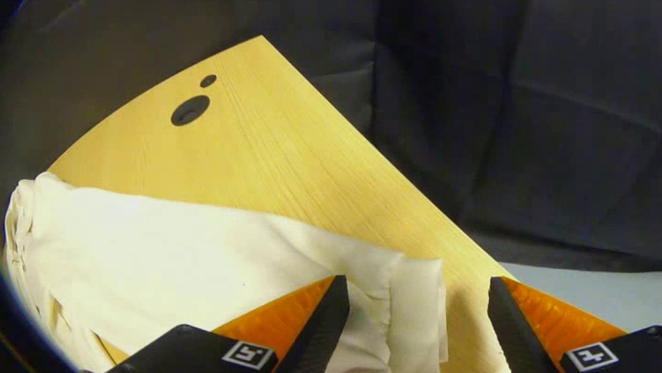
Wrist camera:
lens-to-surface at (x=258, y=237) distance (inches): 7.2
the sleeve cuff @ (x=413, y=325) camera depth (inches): 5.2
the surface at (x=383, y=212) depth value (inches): 6.9
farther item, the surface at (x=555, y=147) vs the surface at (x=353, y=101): surface at (x=353, y=101)
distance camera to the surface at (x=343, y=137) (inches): 8.6
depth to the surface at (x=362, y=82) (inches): 22.2
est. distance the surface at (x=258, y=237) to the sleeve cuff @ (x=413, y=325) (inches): 4.3
